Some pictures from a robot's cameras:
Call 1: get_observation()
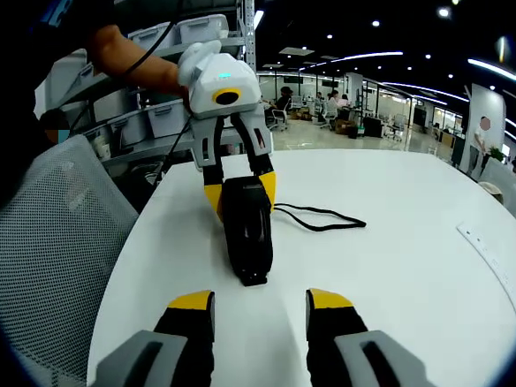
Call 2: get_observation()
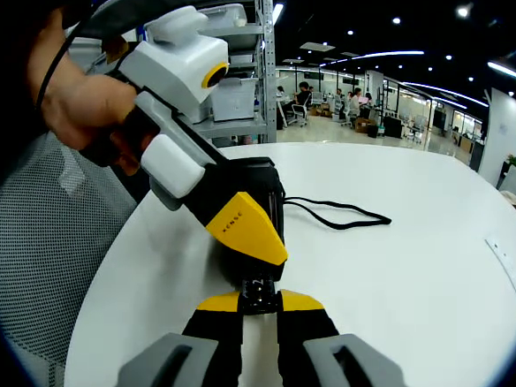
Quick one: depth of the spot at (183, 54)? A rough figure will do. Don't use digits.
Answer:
nine centimetres
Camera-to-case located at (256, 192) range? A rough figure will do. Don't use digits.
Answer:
twelve centimetres
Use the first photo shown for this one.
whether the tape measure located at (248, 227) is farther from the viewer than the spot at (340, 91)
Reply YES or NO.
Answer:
NO
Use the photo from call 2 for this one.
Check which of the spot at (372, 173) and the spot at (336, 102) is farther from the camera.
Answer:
the spot at (336, 102)
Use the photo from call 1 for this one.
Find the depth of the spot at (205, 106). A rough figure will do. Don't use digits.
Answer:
seventeen centimetres
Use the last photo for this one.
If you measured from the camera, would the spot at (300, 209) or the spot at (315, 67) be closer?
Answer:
the spot at (300, 209)
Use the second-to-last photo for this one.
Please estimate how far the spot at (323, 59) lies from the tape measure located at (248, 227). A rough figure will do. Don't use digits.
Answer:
six hundred seventy centimetres
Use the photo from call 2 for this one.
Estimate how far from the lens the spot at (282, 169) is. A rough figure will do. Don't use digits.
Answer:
thirty-three centimetres
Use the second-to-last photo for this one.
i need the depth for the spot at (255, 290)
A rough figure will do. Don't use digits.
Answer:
sixteen centimetres
